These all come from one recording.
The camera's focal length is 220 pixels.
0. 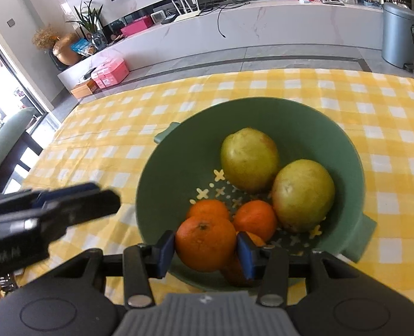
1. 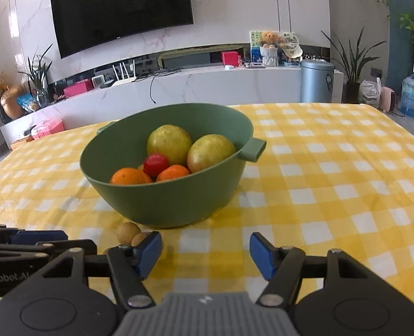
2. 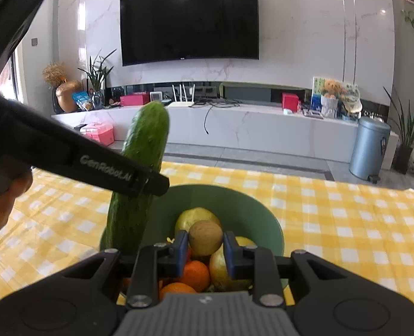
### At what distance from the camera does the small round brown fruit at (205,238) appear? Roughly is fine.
~134 mm.

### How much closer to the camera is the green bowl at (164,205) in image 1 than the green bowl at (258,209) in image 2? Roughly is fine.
86 mm.

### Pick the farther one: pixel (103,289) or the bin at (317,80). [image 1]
The bin at (317,80).

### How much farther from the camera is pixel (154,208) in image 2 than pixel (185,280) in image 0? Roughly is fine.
163 mm.

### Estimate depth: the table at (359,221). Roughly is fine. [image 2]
~336 mm.

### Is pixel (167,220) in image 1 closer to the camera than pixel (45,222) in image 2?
Yes.

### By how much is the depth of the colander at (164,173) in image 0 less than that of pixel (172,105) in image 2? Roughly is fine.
1545 mm.

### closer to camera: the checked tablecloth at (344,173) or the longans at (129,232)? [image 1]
The longans.

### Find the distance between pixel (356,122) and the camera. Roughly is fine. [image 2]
~1409 mm.

